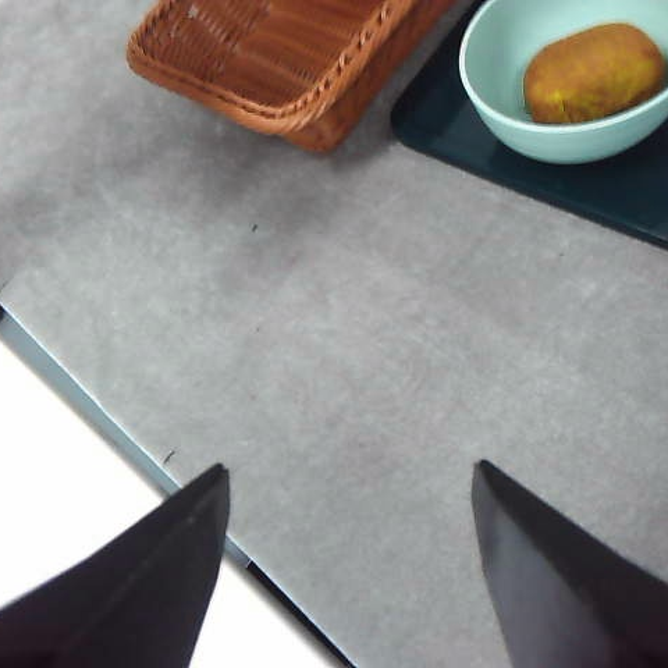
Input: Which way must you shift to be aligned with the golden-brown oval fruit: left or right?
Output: For alignment with the golden-brown oval fruit, the direction of travel is right.
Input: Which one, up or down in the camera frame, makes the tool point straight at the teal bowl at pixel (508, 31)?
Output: Judging by the wrist camera, the tool tip reaches alignment with the teal bowl by moving up.
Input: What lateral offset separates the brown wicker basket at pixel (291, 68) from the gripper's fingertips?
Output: Relative to the jaws, the side-to-side position of the brown wicker basket is 41 millimeters to the left.
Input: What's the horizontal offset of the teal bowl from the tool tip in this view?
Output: Relative to the jaws, the side-to-side position of the teal bowl is 91 millimeters to the right.
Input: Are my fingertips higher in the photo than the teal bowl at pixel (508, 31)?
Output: No.
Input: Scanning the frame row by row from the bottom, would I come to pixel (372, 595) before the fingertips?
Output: Yes.
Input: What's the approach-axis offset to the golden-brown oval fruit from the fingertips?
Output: Ignoring sideways offset, the golden-brown oval fruit is ahead of the fingertips along the gripper's axis by 238 millimeters.
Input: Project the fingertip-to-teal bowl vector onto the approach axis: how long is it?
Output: Depth-wise, along the approach, the teal bowl lies in front of the fingers by 292 millimeters.
